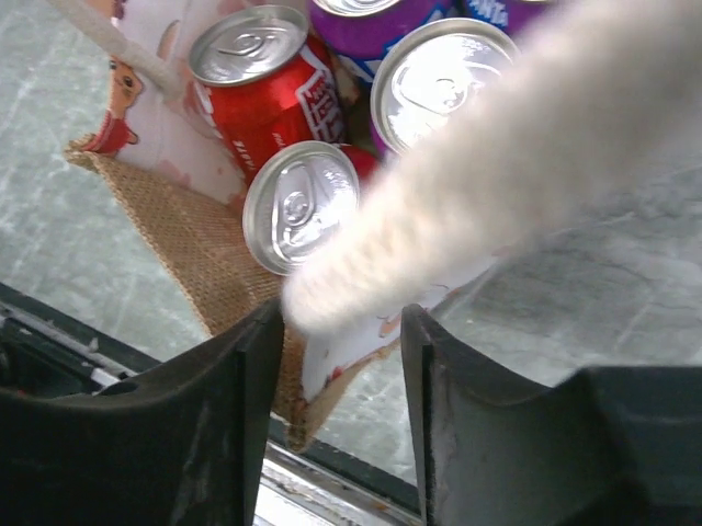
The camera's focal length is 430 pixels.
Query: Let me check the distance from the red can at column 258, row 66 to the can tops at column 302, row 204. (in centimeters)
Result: Approximately 6.1 cm.
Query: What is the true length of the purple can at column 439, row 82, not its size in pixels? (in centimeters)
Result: Maybe 5.1 cm.
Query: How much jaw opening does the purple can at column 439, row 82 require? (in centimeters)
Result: I'd put it at 3.2 cm.
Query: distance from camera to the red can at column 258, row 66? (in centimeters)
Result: Depth: 17.2 cm.
